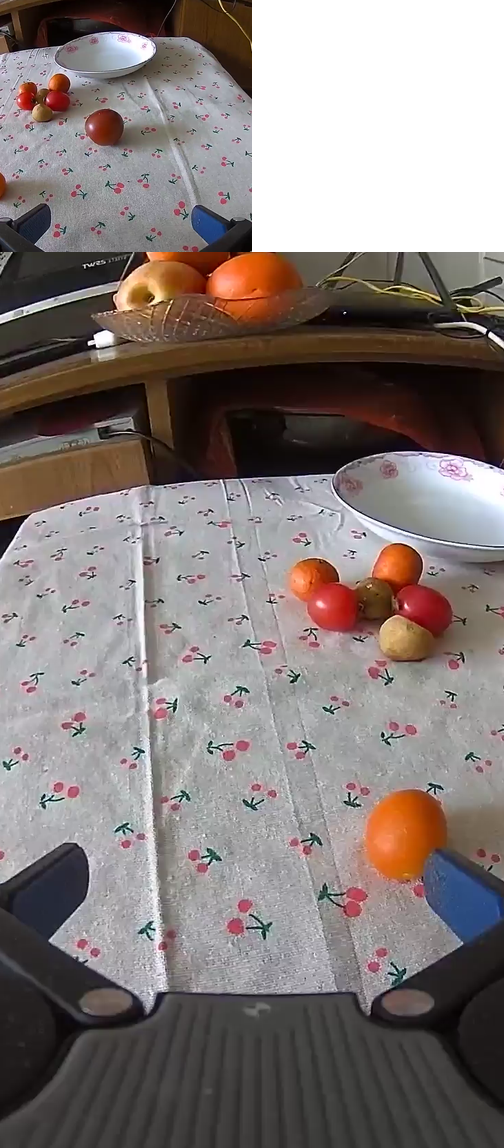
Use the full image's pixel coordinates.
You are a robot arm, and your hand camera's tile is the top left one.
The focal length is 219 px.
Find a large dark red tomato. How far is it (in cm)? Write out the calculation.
Pixel: (104, 127)
Endpoints: (84, 127), (123, 127)
Size in the image = 123 - 84 = 39 px
Real size ~ 4.3 cm
Distance = focal length * real size / size in the image = 219 * 4.3 / 39 = 24.1 cm
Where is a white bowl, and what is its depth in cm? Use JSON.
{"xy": [105, 54], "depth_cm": 40.3}
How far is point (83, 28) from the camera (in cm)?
52.9
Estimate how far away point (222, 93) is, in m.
0.311
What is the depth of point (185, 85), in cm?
32.8
